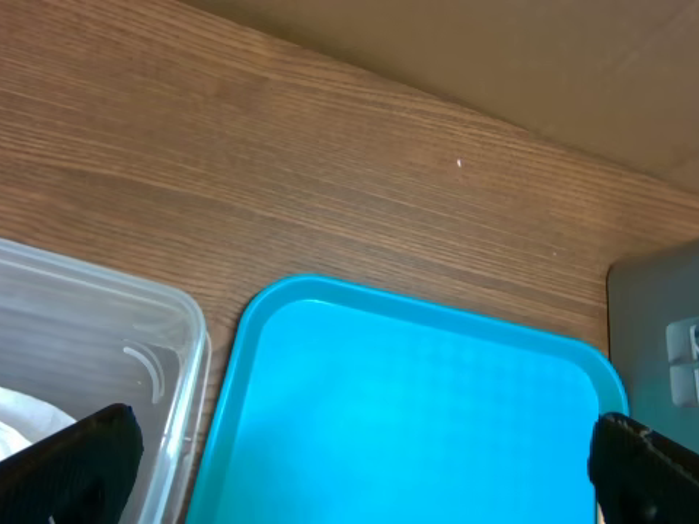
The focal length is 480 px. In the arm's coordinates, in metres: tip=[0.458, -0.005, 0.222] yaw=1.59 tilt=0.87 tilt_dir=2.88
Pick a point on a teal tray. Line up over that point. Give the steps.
Teal tray: pixel (409, 408)
Where the gripper would land: (253, 439)
Offset right in the picture: about 0.106 m
Offset up in the picture: about 0.022 m
Picture right, in the arm's axes = (cos(yaw), sin(yaw)) = (cos(1.59), sin(1.59)) = (-0.019, 1.000)
Picture up, in the arm's axes = (-sin(yaw), cos(yaw)) = (-1.000, -0.019)
Move = offset right * picture right + offset up * picture up = 0.106 * (-0.019, 1.000) + 0.022 * (-1.000, -0.019) = (-0.024, 0.106) m
Target = tip + move = (0.458, -0.005) + (-0.024, 0.106) = (0.434, 0.101) m
Length of the move = sqrt((-0.024)^2 + 0.106^2) = 0.109 m
Lined up before moving (within 0.02 m)? 0.109 >= 0.02, so no
